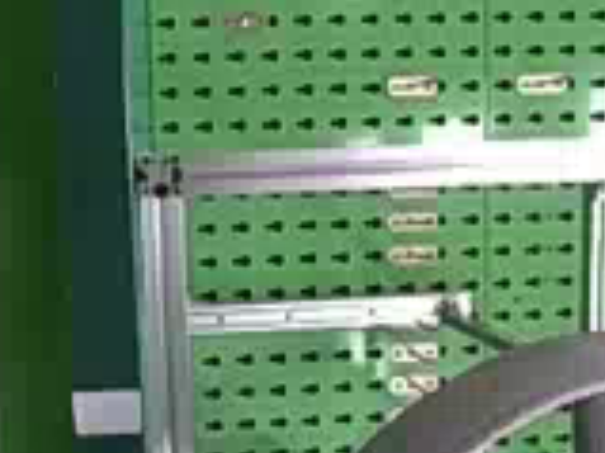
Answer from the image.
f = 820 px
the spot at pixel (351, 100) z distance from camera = 1.247 m
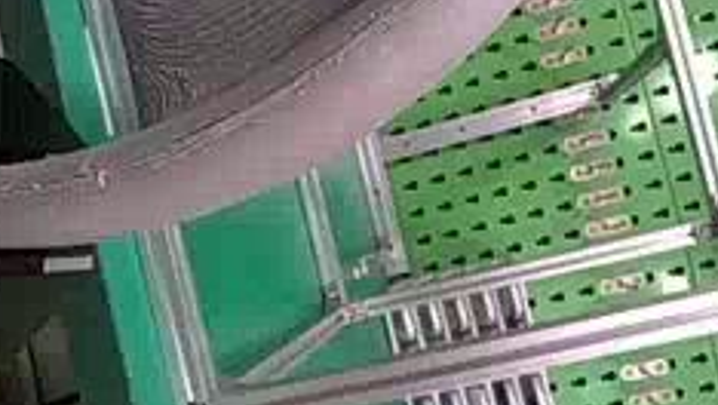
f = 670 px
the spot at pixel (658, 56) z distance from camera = 0.766 m
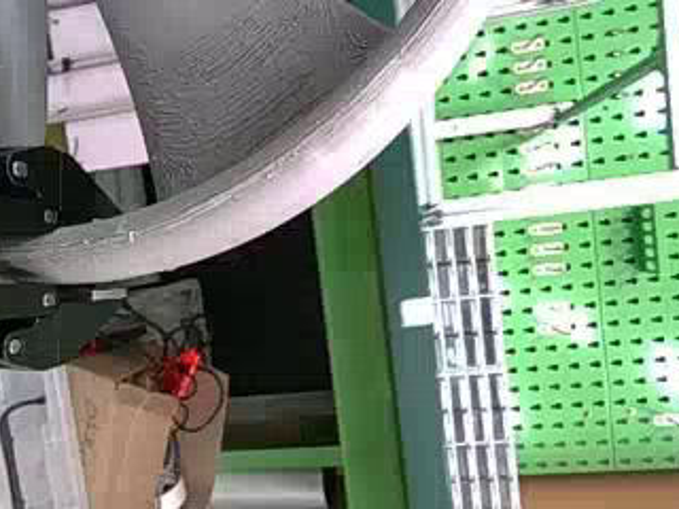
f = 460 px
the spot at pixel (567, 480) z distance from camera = 1.191 m
